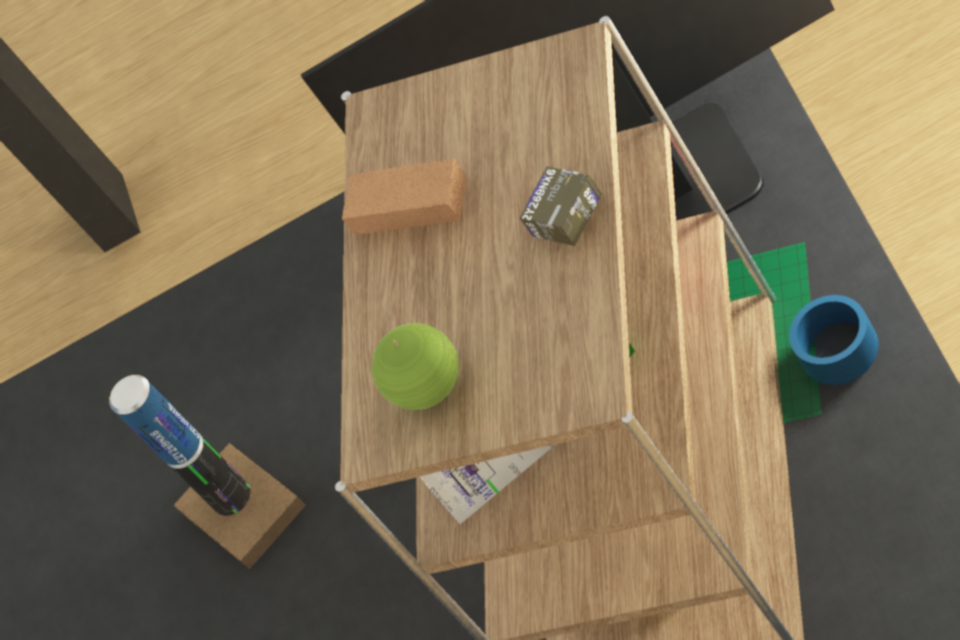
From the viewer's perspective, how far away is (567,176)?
104.12 inches

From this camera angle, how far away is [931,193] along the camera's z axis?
3.969 meters

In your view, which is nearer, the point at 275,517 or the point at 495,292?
the point at 495,292

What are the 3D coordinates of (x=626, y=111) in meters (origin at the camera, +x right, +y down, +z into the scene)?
(0.174, -0.248, 3.191)

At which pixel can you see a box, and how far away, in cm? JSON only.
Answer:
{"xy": [252, 519], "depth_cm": 331.7}

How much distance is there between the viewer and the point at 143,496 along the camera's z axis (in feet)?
11.288

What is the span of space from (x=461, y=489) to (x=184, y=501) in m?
0.753

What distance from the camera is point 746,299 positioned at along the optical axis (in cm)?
320.1

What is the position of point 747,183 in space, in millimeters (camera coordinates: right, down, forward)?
(329, -168, 3301)

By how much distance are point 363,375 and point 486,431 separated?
0.539ft

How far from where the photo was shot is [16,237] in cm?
470.6

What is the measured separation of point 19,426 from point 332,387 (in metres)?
0.470

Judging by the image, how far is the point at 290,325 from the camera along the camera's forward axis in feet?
11.461

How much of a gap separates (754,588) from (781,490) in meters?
0.281

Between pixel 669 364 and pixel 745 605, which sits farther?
pixel 745 605

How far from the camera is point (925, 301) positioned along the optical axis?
3873mm

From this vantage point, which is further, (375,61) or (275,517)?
(275,517)

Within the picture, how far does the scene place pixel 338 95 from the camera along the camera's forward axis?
305.6 centimetres
